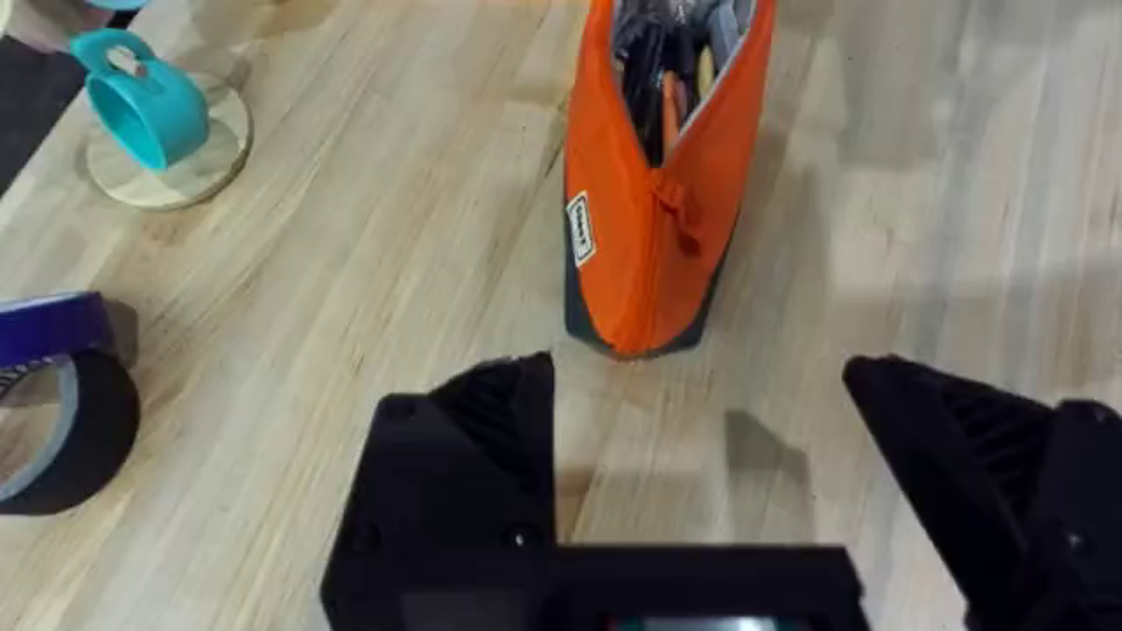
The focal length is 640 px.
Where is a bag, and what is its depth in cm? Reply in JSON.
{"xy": [649, 216], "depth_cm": 28.9}
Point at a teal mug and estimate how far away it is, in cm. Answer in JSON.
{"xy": [149, 104], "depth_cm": 32.3}
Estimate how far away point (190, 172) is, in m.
0.40
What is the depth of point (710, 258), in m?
0.34
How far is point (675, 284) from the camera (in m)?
0.31
